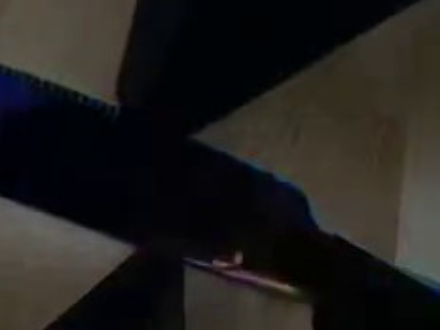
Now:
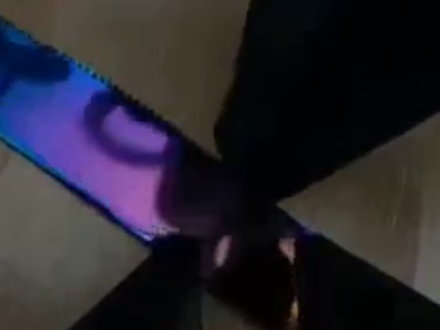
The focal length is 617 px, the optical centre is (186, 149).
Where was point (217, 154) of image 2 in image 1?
moved
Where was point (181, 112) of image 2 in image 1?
moved
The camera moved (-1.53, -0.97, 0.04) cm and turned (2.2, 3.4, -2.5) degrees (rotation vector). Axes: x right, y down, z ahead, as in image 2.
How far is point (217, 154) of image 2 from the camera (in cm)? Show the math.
Same point in image 1: it moved, so can't triangulate
Depth ≈ 10.9 cm
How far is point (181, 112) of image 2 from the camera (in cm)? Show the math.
Same point in image 1: it moved, so can't triangulate
Depth ≈ 10.9 cm
